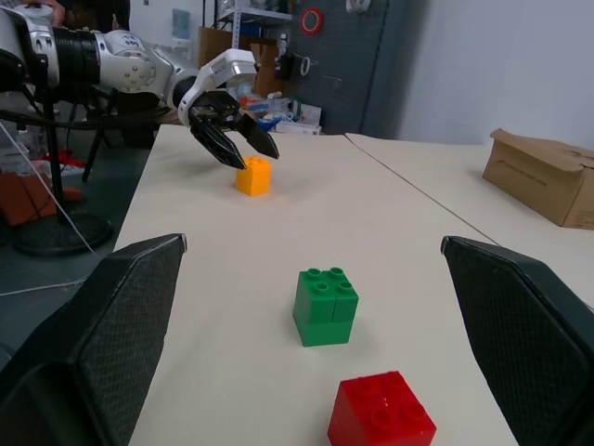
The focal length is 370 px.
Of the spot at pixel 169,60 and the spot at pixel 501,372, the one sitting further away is the spot at pixel 169,60.
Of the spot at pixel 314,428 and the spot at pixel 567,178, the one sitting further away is the spot at pixel 567,178.
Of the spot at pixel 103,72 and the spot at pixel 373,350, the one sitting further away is the spot at pixel 103,72.
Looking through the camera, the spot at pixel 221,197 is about 40.9 cm away.
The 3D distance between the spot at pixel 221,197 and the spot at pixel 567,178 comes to 44.0 cm.
